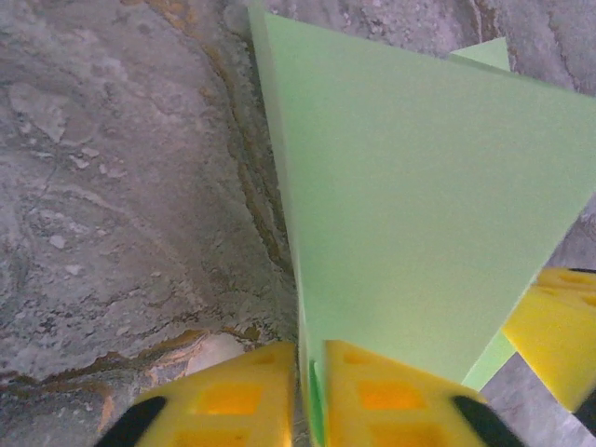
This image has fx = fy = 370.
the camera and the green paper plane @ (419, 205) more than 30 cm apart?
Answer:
no
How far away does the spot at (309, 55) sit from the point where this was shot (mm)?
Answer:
about 96 mm
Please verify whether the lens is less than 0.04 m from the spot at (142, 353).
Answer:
no
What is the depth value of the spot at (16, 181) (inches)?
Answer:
about 2.7 in
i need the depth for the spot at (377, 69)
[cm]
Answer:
about 10.4 cm
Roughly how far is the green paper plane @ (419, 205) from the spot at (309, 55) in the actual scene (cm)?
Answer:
about 5.8 cm
